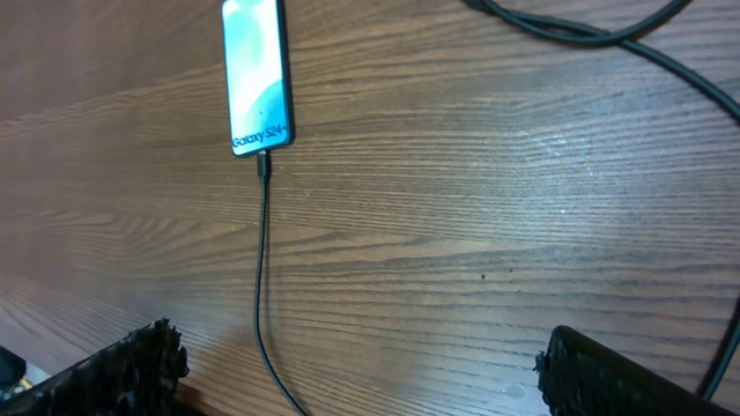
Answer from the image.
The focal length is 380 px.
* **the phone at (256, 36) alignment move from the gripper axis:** 0.104 meters to the left; 0.071 meters up
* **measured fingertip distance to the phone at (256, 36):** 0.330 meters
